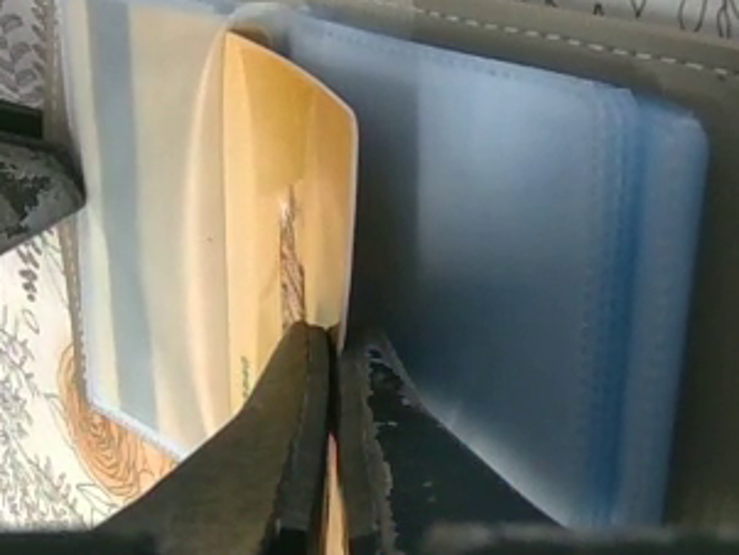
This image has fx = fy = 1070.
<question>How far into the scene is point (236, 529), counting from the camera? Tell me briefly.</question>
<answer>It's about 79 mm away.</answer>
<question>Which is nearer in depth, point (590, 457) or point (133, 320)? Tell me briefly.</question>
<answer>Point (590, 457) is nearer the lens.</answer>
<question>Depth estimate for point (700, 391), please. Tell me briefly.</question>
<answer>I'd say 122 mm.</answer>
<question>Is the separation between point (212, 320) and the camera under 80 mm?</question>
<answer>no</answer>
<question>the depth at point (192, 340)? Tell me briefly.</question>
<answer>The depth is 192 mm.</answer>
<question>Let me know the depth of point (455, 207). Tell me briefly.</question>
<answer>It's 136 mm away.</answer>
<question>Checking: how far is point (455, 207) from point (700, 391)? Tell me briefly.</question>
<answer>Around 37 mm.</answer>
